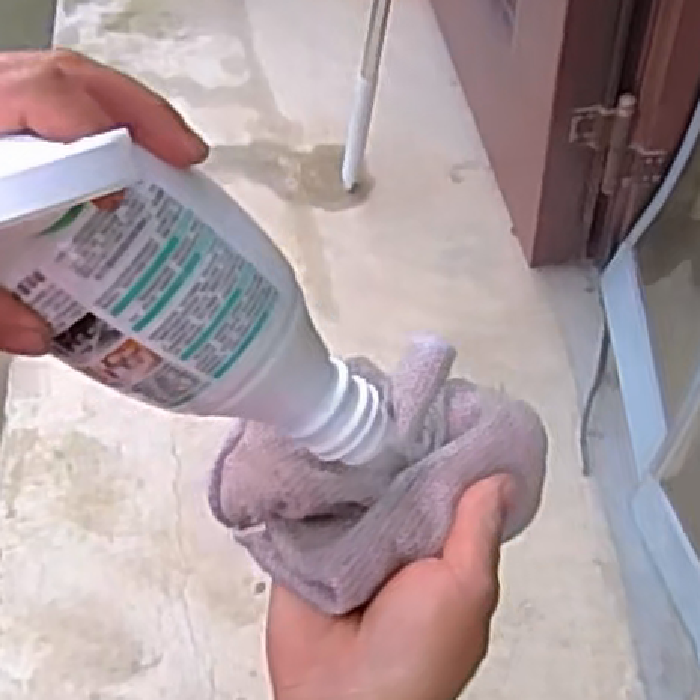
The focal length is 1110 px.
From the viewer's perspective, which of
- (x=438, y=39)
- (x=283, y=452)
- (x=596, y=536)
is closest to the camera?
(x=283, y=452)

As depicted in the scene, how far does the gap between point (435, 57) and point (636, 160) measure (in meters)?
0.649

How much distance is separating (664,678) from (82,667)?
737 millimetres

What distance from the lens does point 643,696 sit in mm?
1357

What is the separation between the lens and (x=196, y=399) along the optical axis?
0.381m

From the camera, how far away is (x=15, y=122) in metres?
0.311

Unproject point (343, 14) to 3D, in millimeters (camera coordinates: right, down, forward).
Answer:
(-11, -655, 2152)

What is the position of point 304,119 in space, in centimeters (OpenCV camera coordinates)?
(-8.1, -42.1, 203.0)

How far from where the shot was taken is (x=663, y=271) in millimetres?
1638

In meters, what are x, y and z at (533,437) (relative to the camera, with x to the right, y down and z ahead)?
(0.078, 0.037, 0.468)

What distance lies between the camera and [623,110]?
1421 mm

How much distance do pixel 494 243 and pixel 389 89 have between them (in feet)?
1.287

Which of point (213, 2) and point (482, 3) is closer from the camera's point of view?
point (482, 3)

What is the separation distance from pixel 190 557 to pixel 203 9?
1.173 meters

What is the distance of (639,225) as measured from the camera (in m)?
1.537

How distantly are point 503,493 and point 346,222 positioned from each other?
144.1 cm

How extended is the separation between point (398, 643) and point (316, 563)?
0.044 m

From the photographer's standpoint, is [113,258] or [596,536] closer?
[113,258]

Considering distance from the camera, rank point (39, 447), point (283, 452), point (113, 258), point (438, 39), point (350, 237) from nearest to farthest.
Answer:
point (113, 258) → point (283, 452) → point (39, 447) → point (350, 237) → point (438, 39)

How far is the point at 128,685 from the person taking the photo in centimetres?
145.6

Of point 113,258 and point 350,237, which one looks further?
point 350,237

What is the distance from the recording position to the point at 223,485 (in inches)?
18.07

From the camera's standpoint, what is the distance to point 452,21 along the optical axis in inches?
79.56
